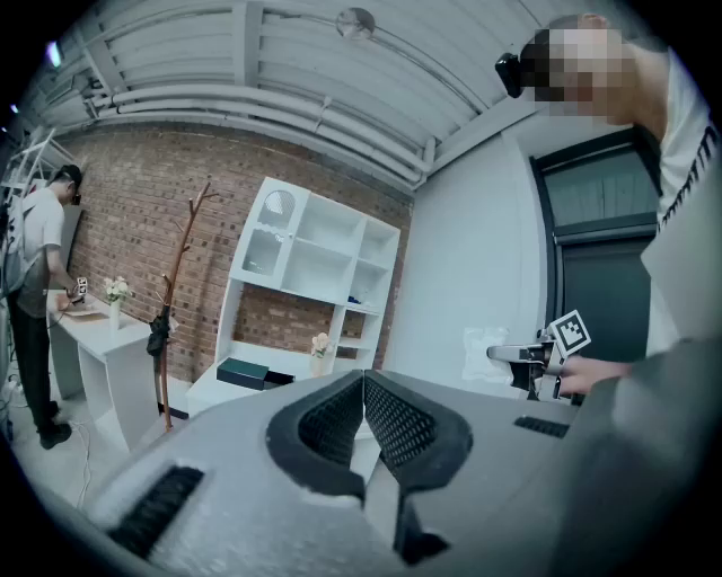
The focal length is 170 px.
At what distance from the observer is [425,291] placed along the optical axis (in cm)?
133.1

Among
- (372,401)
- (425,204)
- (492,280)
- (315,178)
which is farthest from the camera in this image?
(425,204)

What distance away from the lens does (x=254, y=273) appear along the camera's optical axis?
33.42 inches

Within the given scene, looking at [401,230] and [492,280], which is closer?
[492,280]

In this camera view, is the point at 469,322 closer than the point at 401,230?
Yes

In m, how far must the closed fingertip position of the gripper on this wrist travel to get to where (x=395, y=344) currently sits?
1.481

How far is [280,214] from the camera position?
35.74 inches

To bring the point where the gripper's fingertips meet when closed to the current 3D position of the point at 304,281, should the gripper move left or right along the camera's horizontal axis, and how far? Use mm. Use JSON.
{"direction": "left", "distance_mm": 416}

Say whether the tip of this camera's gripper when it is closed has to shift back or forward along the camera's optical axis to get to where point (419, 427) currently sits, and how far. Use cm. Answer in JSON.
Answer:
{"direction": "back", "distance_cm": 5.1}

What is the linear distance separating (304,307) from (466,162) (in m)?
1.859

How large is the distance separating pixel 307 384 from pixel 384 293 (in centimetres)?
113.9

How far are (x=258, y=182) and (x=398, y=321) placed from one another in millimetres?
1691

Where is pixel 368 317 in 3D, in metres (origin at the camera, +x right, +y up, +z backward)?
(0.063, -0.229, -1.350)

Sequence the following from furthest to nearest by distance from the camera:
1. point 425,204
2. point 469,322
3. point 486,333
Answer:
point 425,204, point 469,322, point 486,333

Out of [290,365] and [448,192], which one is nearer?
[290,365]

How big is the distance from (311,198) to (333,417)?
3.941ft

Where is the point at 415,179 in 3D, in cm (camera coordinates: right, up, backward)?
(51.1, 101.3, -138.5)

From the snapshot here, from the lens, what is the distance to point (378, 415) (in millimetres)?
87

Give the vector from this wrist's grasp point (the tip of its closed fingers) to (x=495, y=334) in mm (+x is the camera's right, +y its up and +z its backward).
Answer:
(269, -40, -180)

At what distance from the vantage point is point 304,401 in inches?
2.71

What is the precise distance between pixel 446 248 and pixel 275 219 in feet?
3.996

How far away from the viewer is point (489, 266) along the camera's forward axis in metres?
0.905

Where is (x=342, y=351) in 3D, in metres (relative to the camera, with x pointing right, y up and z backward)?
(-0.149, -0.514, -1.351)

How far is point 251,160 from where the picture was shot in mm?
1072

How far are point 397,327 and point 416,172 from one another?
144.4 centimetres

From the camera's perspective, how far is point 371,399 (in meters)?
0.095

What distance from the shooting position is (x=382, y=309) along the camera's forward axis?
118.9 cm
